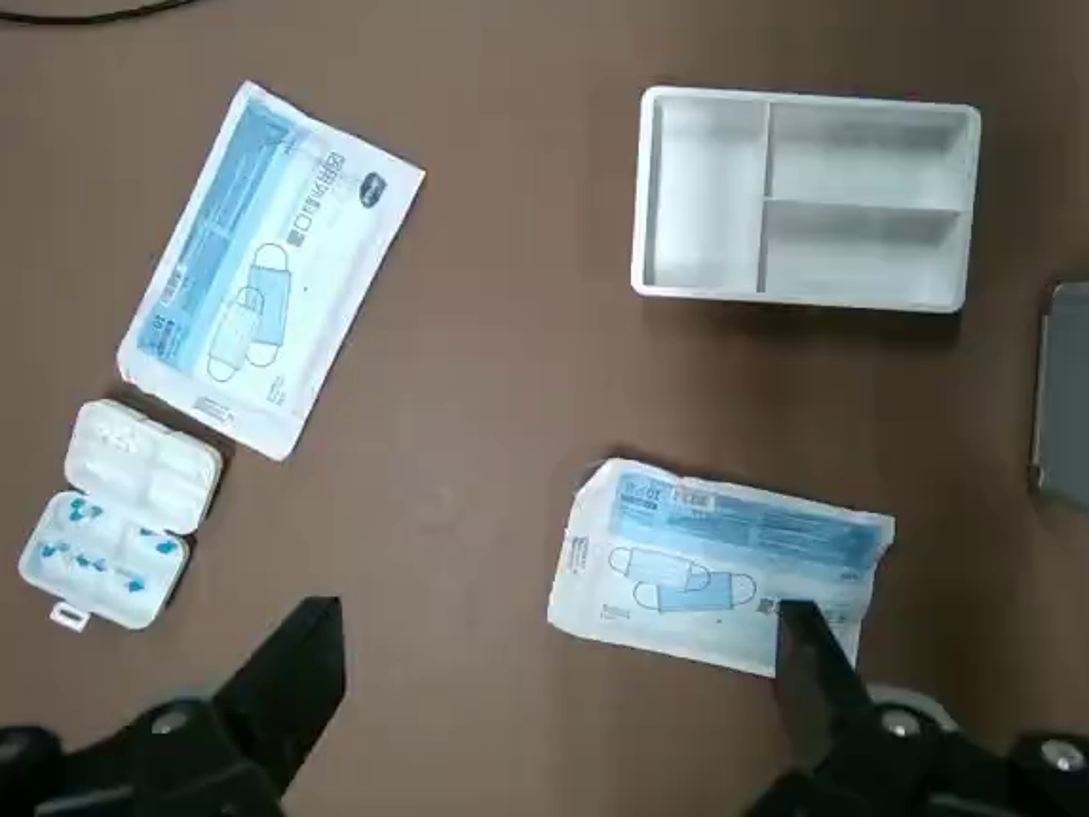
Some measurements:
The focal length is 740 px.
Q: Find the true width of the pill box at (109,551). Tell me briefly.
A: The pill box at (109,551) measures 0.110m across.
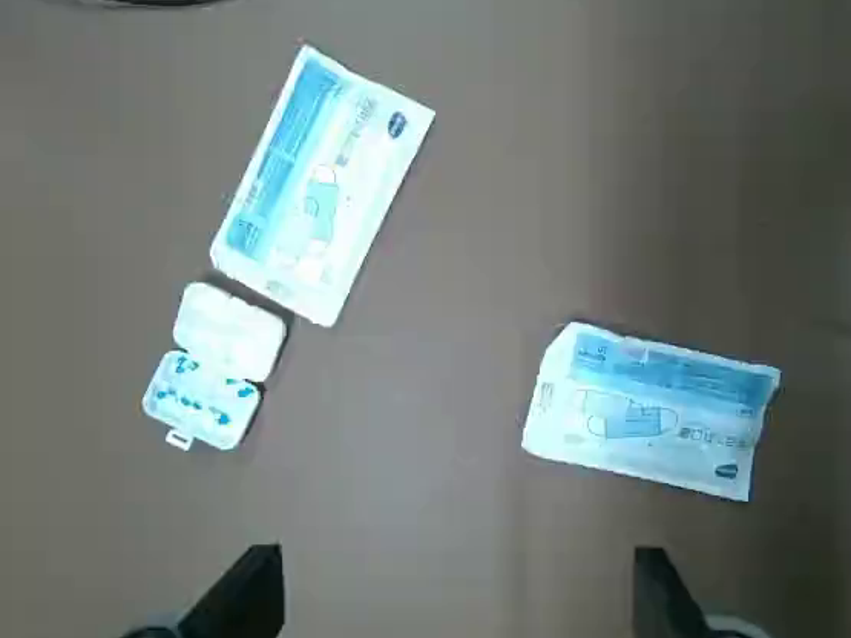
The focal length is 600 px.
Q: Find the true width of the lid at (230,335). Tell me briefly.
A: The lid at (230,335) measures 0.114m across.
